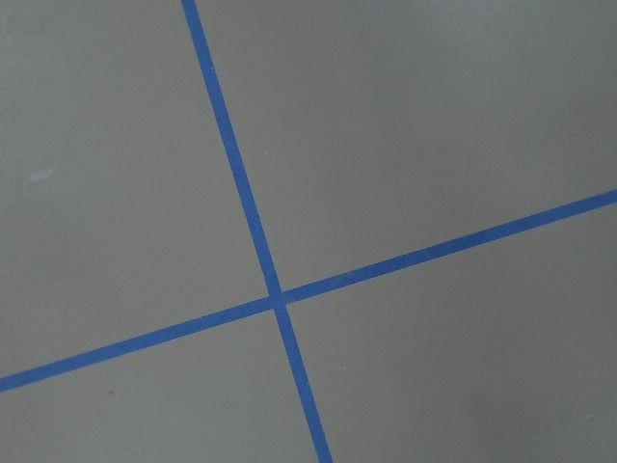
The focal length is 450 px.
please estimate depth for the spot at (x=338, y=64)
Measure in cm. 35.0 cm
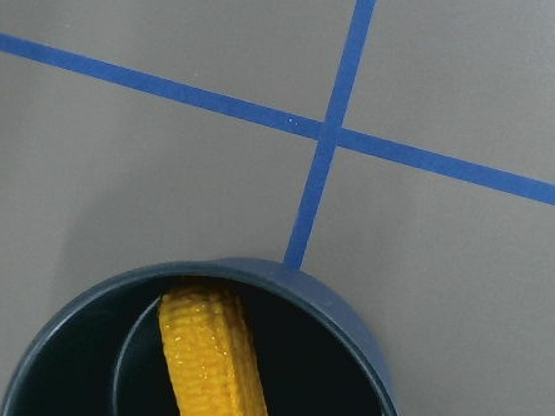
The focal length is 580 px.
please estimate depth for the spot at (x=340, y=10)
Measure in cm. 30.7 cm
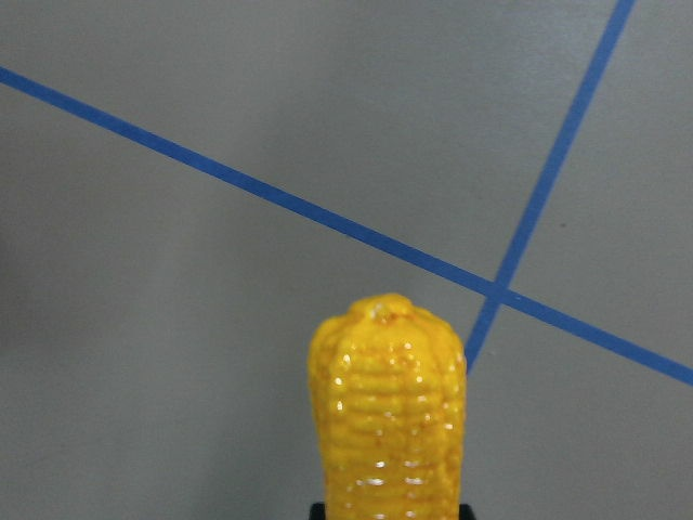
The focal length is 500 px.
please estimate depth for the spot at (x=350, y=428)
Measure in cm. 19.7 cm
